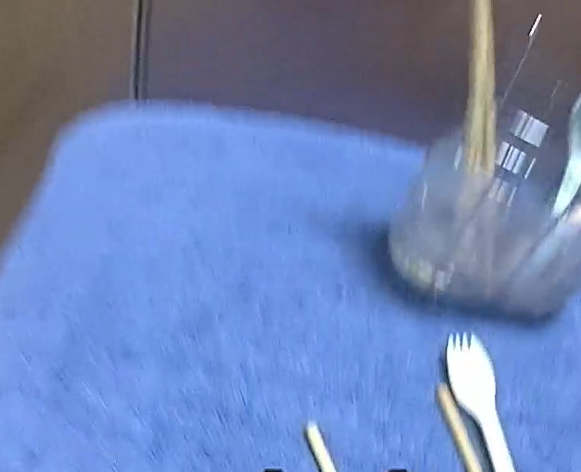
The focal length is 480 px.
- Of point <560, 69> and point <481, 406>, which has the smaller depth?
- Point <481, 406>.
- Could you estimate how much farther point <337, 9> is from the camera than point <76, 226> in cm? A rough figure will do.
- 6 centimetres.
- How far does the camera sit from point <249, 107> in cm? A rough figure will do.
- 41 centimetres.
